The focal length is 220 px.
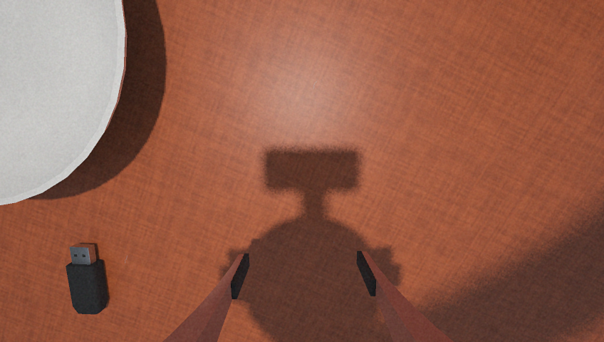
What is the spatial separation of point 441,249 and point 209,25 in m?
0.194

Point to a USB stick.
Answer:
(86, 280)

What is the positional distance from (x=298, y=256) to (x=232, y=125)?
0.094m

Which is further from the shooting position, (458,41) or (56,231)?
(56,231)

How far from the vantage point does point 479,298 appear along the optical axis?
5.97 inches

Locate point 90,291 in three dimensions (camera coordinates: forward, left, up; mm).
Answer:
(144, 137, -78)

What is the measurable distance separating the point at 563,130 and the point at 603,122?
0.073 ft

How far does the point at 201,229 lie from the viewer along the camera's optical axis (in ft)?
0.477

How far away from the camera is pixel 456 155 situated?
0.134m

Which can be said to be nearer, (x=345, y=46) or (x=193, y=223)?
(x=345, y=46)

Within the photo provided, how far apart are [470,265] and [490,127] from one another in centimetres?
8.9

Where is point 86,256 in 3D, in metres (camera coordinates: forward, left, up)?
(0.142, 0.137, -0.055)

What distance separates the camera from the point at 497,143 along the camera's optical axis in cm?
13.3

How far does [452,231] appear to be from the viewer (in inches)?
5.63

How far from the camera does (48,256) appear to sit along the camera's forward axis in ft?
0.494

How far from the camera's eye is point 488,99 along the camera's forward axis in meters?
0.128

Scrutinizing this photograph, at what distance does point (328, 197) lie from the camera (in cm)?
14.0
